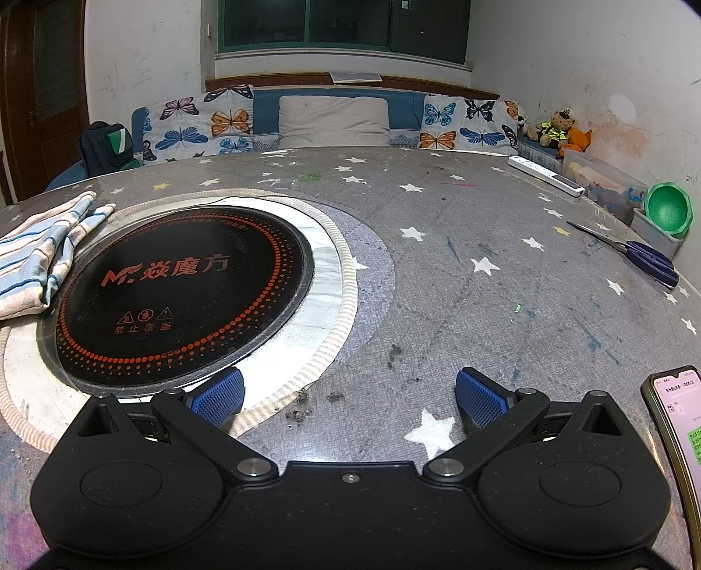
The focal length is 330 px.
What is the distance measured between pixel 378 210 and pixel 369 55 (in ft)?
8.02

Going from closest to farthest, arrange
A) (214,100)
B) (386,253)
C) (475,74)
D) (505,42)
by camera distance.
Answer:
(386,253) < (214,100) < (505,42) < (475,74)

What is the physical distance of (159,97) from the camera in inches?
57.22

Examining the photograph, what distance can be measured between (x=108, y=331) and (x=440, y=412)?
0.21 m

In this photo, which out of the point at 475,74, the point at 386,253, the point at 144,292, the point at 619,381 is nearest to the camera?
the point at 619,381

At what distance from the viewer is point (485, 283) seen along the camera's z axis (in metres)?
0.23

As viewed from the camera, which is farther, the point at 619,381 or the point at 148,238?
the point at 148,238

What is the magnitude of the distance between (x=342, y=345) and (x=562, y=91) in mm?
2235

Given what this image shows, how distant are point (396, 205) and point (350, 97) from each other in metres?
1.60

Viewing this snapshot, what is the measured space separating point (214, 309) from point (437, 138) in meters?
1.85

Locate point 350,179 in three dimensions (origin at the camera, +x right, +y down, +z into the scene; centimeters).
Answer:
(-0.3, -14.1, 38.9)

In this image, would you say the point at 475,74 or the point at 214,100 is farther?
the point at 475,74

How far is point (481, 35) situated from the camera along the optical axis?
6.429 ft

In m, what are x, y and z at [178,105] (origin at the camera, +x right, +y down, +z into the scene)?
(-0.912, -0.985, 1.330)

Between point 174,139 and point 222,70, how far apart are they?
0.93 metres

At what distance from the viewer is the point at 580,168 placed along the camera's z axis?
4.171 ft

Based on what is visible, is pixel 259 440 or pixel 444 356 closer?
pixel 259 440

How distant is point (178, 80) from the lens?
143.3 cm

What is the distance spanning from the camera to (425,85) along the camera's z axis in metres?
1.88

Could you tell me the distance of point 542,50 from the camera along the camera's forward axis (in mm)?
1443

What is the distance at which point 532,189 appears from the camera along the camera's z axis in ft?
1.43

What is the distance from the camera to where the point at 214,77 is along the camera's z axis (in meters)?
1.76

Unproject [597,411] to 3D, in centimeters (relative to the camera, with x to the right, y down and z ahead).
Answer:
(7.1, 3.4, 7.0)
